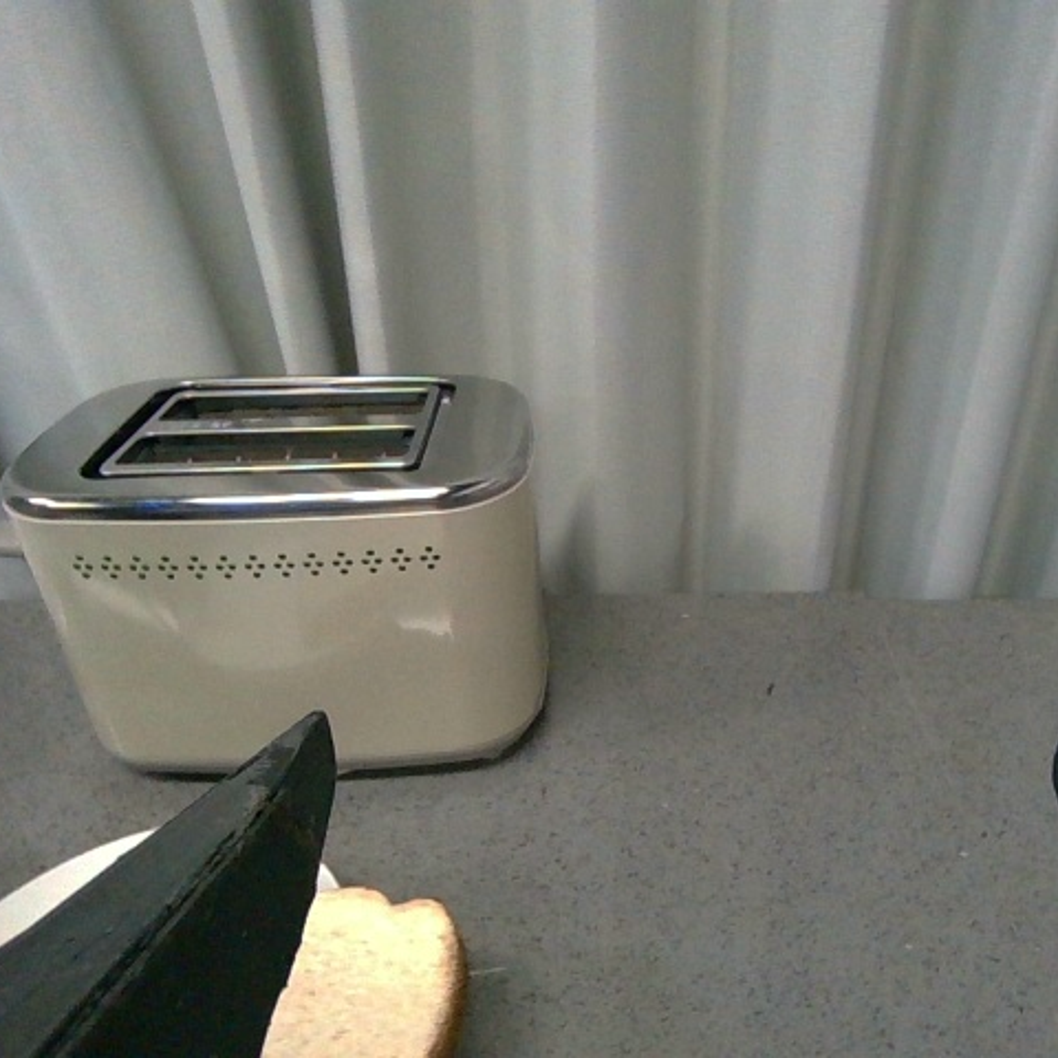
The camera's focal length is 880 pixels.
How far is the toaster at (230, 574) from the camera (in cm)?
41.7
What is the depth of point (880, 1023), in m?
0.361
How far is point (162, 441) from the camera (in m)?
0.439
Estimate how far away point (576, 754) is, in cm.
49.9
